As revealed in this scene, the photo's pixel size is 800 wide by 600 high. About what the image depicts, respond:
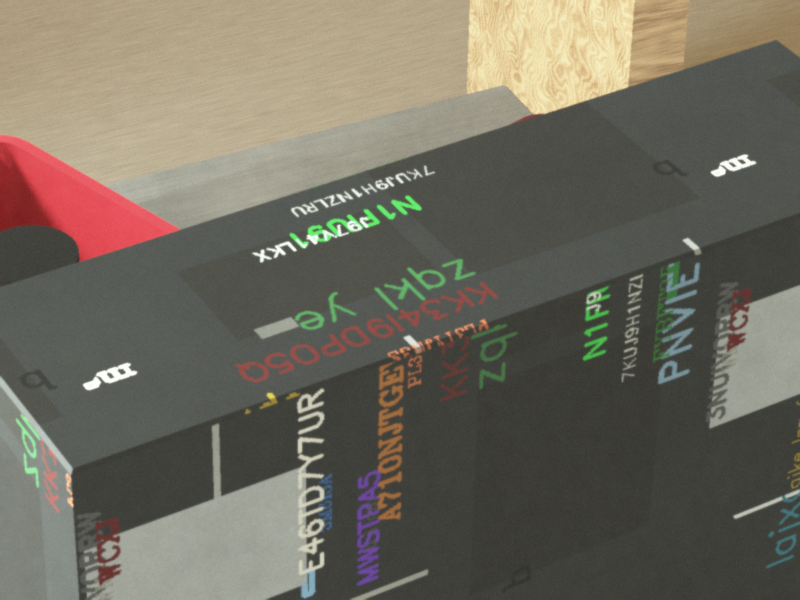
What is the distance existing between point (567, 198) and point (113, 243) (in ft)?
1.55

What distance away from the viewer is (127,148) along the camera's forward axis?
2709 mm

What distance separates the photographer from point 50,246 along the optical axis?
0.86m

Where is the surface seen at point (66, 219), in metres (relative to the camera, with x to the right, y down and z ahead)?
(-0.122, -0.029, 1.049)

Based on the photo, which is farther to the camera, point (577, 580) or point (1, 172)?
point (1, 172)

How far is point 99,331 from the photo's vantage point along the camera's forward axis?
0.54 meters

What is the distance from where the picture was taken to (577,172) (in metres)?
0.59

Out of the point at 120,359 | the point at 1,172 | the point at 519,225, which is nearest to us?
the point at 120,359

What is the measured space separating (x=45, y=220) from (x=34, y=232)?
0.19 m

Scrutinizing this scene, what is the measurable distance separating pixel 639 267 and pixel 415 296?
0.148 ft

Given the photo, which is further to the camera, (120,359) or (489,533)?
(489,533)

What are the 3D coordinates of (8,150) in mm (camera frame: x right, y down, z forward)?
(-144, -55, 1054)

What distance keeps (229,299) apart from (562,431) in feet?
0.24

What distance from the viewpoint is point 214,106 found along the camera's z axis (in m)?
2.77

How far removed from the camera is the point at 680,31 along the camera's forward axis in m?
2.37

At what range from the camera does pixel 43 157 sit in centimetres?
104.4

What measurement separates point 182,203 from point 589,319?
1.868 feet

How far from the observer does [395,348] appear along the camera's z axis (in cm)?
53.9

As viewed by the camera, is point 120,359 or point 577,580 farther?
point 577,580

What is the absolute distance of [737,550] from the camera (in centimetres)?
62.6

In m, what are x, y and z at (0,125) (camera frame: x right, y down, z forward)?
(-0.381, -0.166, 2.738)

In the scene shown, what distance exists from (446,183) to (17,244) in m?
0.30

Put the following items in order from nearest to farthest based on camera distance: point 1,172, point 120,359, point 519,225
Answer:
point 120,359 < point 519,225 < point 1,172
